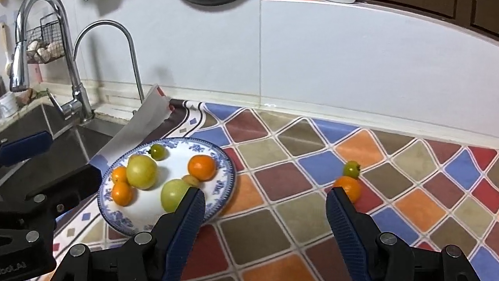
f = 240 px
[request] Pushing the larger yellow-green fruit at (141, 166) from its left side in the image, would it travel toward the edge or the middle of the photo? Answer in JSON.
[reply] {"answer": "the middle"}
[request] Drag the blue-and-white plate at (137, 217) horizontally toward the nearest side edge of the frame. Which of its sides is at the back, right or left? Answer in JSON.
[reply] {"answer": "right"}
